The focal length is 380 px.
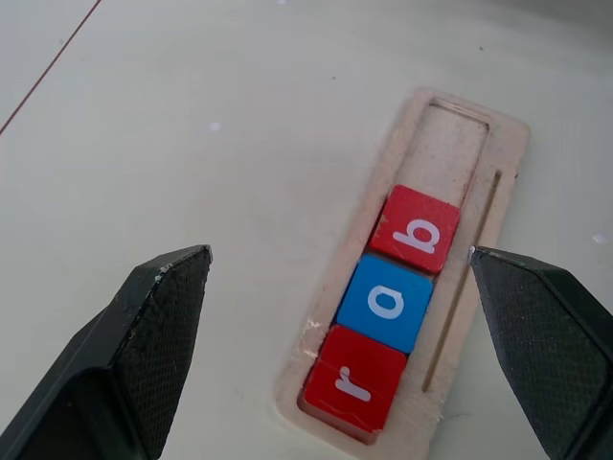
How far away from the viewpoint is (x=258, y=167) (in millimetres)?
174

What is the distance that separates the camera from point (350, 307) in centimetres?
14.8

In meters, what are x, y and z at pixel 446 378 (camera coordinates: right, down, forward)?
(0.054, 0.056, 0.143)

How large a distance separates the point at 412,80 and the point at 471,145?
4.5 cm

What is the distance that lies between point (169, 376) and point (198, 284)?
25mm

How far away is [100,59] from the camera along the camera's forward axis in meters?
0.19

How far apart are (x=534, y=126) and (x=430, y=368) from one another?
0.431 ft

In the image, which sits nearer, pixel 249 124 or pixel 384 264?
pixel 384 264

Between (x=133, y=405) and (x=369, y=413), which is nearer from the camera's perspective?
(x=133, y=405)

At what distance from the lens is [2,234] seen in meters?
0.16

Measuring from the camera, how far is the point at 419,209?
0.530ft

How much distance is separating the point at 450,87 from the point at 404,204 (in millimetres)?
76

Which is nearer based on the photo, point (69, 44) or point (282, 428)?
point (282, 428)

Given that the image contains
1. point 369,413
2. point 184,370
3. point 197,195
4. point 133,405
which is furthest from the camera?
point 197,195

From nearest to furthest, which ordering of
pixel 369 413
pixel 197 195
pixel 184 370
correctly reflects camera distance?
pixel 184 370 < pixel 369 413 < pixel 197 195

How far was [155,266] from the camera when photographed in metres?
0.08

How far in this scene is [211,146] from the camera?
17.7 cm

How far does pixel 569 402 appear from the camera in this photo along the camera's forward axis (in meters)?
0.06

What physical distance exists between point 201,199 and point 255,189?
24mm

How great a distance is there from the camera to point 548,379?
69mm

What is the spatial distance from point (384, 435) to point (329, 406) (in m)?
0.02

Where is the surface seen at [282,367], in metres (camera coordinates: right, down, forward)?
(-0.009, 0.053, 0.147)

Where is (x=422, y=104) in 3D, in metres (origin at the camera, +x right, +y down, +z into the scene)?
(0.058, -0.063, 0.187)
